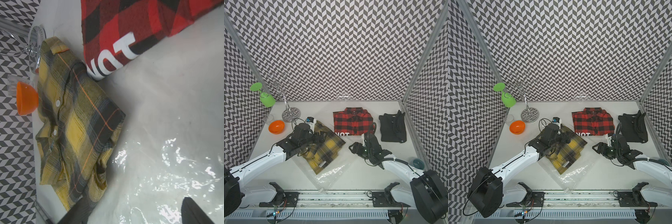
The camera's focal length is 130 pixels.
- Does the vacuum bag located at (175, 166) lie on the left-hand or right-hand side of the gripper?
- right
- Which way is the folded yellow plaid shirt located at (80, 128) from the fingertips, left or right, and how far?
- left 6.4 centimetres
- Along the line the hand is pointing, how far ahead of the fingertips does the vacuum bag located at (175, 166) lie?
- 3.7 centimetres
